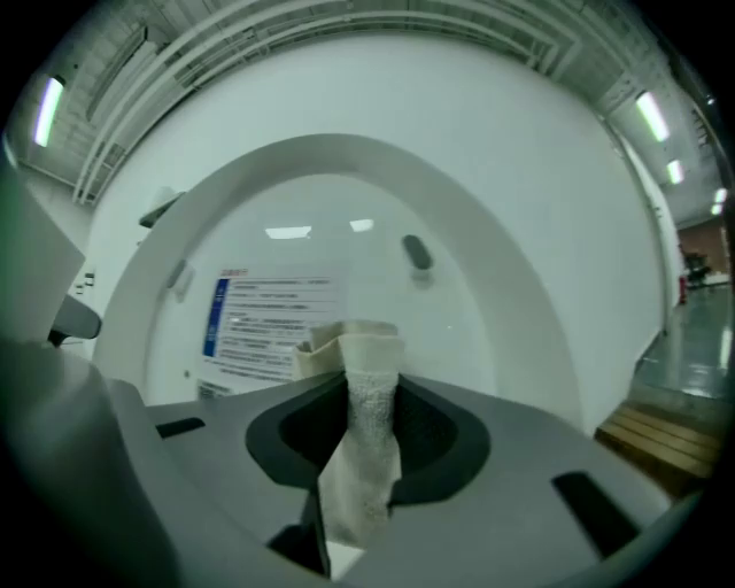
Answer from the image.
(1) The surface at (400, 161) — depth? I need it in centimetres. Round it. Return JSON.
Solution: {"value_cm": 16}
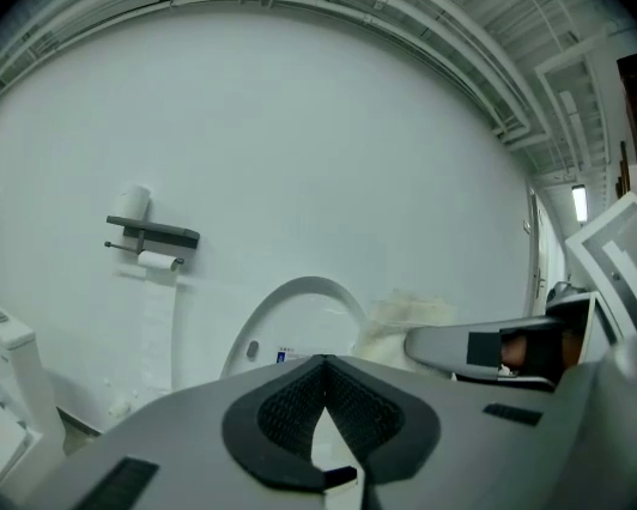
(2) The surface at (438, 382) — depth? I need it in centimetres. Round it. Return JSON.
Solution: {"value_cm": 6}
